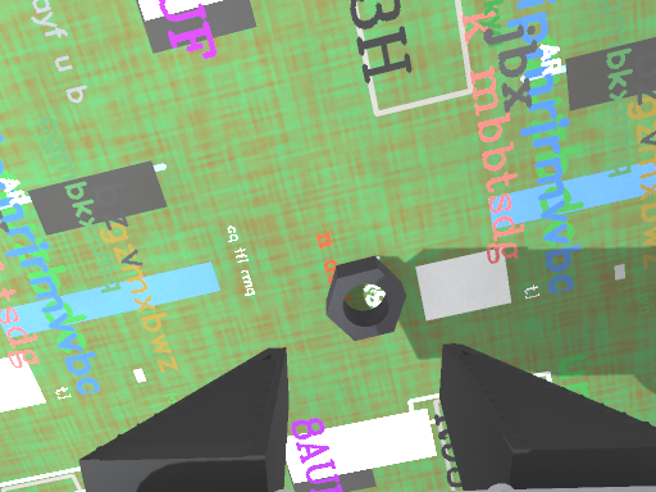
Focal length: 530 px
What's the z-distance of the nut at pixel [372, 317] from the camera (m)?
About 0.198 m

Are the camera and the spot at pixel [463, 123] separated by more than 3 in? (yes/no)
Yes

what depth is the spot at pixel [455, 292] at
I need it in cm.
About 20.3 cm

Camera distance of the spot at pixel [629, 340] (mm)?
About 209 mm

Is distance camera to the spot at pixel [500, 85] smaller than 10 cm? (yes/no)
No

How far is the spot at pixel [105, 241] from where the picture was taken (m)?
About 0.195 m

